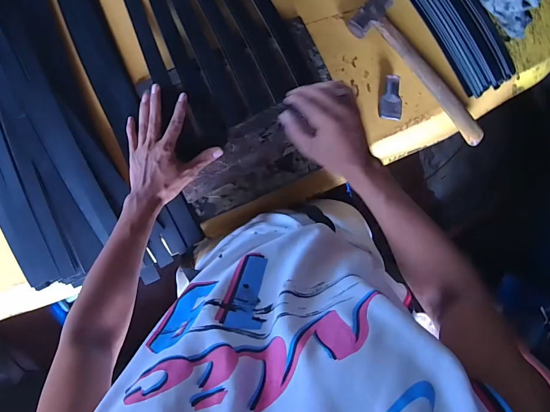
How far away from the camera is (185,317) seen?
374 millimetres

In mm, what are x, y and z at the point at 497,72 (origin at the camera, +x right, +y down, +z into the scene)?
(454, -244, 604)

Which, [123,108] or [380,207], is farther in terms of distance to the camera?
[123,108]

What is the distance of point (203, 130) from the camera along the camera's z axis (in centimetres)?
55.0

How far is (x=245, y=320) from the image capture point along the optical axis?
0.331 meters

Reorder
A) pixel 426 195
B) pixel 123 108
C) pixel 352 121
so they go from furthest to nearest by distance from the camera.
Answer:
1. pixel 426 195
2. pixel 123 108
3. pixel 352 121

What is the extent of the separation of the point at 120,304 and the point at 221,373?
22.5 centimetres

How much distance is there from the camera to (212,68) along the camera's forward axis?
0.541m

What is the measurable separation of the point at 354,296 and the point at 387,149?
1.259 feet

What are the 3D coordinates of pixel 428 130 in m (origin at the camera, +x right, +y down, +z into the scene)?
(0.287, -0.131, 0.635)

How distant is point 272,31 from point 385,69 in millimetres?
218

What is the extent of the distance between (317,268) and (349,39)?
408 mm

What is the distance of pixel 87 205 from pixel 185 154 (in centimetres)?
18.0

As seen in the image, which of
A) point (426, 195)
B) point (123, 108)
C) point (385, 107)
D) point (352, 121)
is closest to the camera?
point (352, 121)

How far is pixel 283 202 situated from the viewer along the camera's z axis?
646 mm

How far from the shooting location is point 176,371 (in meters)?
0.263

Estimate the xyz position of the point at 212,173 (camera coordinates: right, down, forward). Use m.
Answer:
(-0.096, -0.049, 0.562)

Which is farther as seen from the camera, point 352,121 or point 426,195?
point 426,195

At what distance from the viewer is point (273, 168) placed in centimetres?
59.8

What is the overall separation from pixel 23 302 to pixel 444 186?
151.8 centimetres

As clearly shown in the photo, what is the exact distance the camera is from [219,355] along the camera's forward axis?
277 millimetres

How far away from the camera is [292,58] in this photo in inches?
21.63
